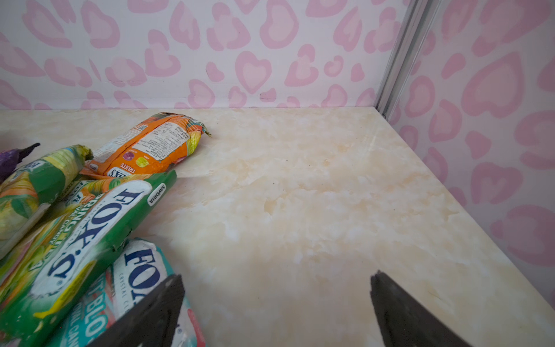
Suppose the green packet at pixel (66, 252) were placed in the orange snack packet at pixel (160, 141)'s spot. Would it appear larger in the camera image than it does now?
no

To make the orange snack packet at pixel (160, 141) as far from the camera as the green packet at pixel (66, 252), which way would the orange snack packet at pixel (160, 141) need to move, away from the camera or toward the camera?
toward the camera

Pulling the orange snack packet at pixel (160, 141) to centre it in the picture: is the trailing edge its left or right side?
left

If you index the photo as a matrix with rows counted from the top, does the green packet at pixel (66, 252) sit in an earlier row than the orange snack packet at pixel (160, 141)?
no

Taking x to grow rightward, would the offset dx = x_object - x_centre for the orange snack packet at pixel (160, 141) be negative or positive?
negative

